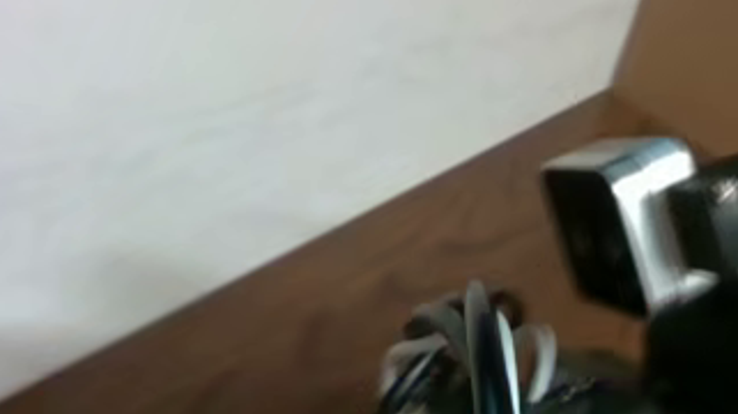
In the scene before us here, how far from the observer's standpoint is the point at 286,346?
0.544m

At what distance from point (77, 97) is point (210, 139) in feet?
0.309

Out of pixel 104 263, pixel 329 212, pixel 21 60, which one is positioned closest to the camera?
pixel 21 60

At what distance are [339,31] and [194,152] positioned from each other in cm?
12.5

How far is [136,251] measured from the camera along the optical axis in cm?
49.9

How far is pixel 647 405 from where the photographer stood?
0.601 feet

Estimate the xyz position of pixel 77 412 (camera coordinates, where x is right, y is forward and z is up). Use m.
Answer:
(-0.171, 0.486, -0.124)

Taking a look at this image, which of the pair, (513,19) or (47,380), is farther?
(513,19)

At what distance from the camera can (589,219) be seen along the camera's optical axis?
7.39 inches

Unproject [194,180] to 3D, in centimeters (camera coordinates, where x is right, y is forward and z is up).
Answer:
(-10.7, 49.9, 1.7)

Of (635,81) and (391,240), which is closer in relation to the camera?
(391,240)

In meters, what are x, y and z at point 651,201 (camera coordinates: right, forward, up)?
(0.069, 0.173, 0.001)

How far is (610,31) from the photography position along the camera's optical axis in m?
0.822

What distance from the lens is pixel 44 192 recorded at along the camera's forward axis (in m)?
0.427

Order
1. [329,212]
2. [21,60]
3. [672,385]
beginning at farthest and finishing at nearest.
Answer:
[329,212]
[21,60]
[672,385]

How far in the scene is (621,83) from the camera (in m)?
0.895

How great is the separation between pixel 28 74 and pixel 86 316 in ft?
0.573

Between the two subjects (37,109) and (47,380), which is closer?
(37,109)

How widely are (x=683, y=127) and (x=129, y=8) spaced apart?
2.205ft

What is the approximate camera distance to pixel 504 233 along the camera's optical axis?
0.669 metres

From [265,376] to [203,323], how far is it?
63 millimetres

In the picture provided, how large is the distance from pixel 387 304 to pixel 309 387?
0.098m

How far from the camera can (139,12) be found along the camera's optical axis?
1.326ft
